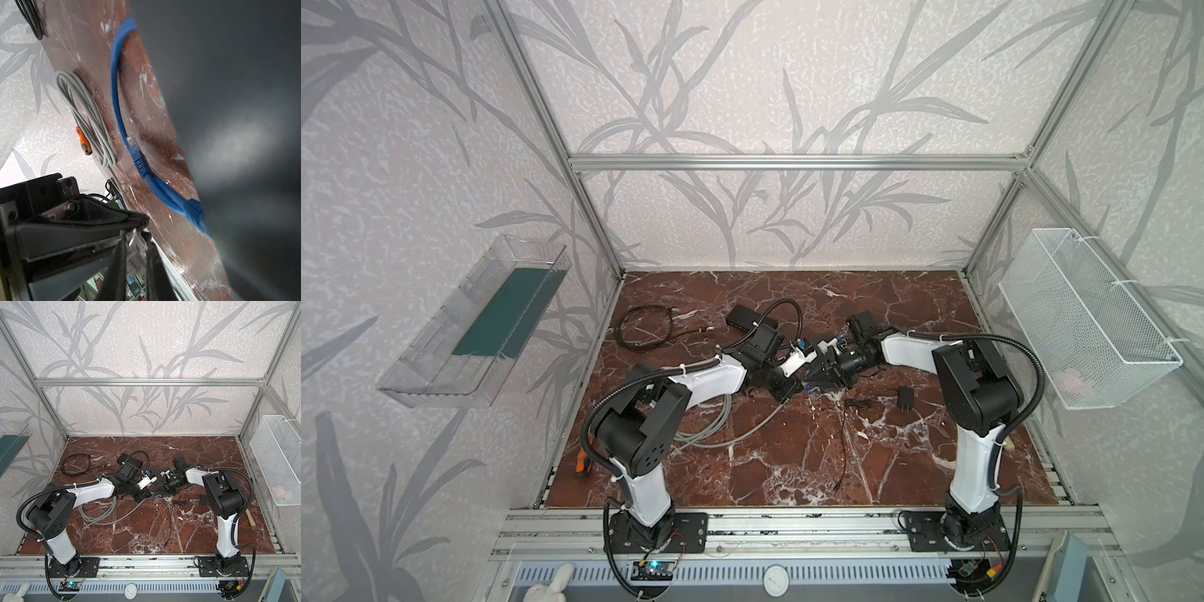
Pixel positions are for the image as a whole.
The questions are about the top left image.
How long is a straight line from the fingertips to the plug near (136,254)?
0.004 metres
